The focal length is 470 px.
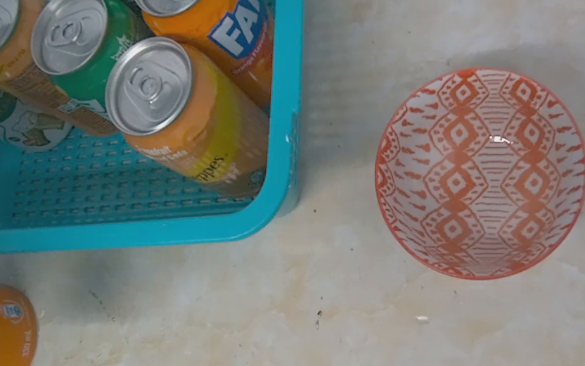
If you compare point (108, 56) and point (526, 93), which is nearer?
point (526, 93)

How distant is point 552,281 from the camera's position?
267 millimetres

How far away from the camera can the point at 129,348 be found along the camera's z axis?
1.240ft

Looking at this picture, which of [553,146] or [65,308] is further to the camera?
[65,308]

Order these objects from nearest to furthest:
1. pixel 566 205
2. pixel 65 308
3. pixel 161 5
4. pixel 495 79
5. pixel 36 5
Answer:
pixel 566 205, pixel 495 79, pixel 161 5, pixel 36 5, pixel 65 308

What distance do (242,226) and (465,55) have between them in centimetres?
19.8

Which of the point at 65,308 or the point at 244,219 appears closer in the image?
the point at 244,219

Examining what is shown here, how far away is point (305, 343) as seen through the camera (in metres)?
0.322

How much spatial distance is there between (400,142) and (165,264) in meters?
0.206

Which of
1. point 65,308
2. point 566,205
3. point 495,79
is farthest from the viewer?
point 65,308

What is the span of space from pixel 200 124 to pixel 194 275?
5.51 inches

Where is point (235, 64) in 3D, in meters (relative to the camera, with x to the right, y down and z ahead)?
(-0.033, -0.070, 0.314)

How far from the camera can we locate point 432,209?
0.292m

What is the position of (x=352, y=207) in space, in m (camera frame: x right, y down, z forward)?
(0.045, 0.017, 0.331)

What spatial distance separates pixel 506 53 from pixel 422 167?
0.100 m

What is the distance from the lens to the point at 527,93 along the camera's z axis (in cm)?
25.4

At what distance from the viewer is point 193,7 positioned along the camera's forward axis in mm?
276

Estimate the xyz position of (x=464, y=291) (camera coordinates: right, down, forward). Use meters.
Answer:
(0.112, 0.066, 0.288)

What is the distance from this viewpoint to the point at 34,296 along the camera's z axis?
1.394 ft

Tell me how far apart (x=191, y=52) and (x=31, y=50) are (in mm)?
108

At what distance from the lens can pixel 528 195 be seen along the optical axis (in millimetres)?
271

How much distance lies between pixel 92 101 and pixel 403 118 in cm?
19.1

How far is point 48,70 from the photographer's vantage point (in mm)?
303
